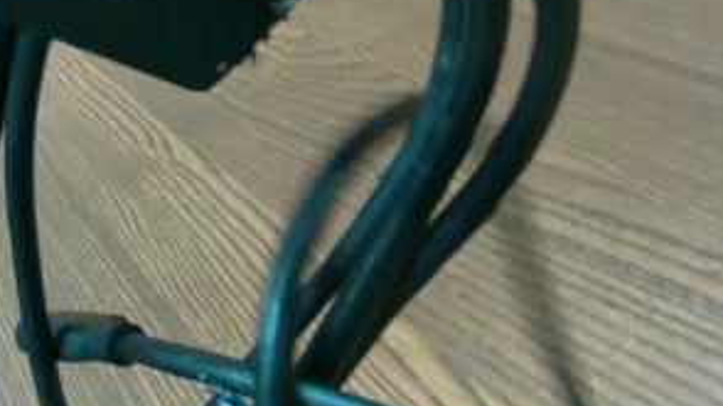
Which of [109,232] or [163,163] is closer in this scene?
[109,232]

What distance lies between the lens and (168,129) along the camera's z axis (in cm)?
51.1

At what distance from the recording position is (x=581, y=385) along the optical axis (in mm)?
306

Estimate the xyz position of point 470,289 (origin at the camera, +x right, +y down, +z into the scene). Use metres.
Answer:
(0.046, 0.037, 0.352)

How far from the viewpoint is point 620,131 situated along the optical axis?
0.403m

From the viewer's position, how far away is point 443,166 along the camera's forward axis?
90mm

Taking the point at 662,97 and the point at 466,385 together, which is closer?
the point at 466,385

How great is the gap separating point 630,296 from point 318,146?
0.640ft

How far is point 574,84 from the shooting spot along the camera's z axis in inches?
17.29

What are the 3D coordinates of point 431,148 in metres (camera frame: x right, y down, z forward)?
(0.007, -0.006, 0.089)

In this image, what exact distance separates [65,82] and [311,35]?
203mm

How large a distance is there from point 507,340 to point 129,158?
277 millimetres

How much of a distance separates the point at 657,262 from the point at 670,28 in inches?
6.93

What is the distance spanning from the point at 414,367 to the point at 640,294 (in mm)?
94

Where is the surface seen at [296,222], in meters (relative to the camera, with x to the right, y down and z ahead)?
(-0.034, 0.010, 0.410)

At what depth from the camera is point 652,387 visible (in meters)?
0.299

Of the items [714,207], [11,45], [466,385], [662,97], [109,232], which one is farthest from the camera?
[109,232]

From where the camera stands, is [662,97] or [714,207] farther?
[662,97]

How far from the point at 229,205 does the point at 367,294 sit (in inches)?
13.55

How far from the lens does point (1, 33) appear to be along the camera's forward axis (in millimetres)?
97

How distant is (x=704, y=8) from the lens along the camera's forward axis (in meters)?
0.462

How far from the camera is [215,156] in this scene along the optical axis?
1.552 feet

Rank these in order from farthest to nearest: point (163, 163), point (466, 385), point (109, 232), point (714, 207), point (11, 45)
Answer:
point (163, 163)
point (109, 232)
point (714, 207)
point (466, 385)
point (11, 45)
